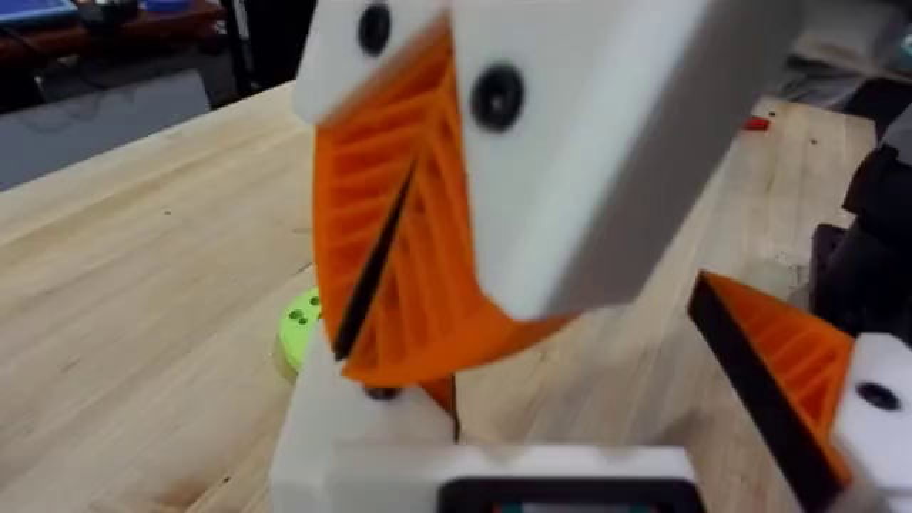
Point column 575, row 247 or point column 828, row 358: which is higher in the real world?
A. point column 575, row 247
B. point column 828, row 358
A

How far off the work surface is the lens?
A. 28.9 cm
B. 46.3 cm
A

